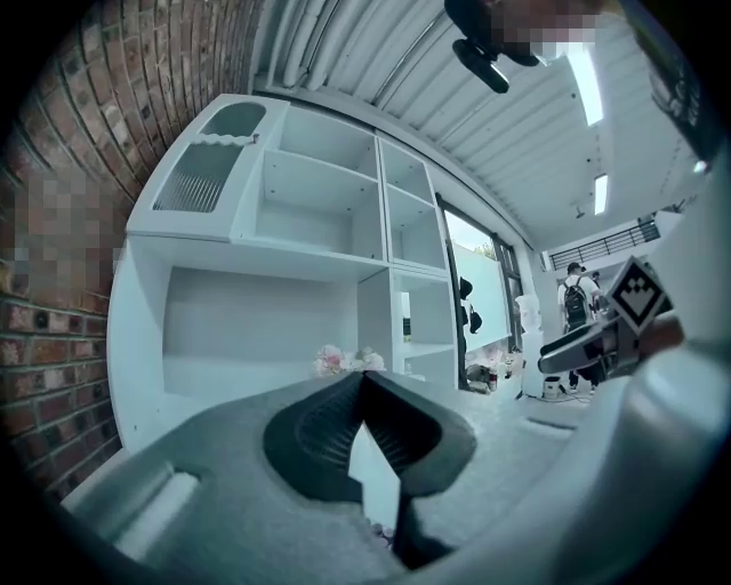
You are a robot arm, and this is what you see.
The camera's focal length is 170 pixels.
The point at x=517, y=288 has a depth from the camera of 289.1 cm.
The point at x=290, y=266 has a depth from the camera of 48.1 cm.
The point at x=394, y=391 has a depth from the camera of 8.3 cm.
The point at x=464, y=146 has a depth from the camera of 143.0 cm.
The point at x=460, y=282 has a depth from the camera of 178.4 cm.
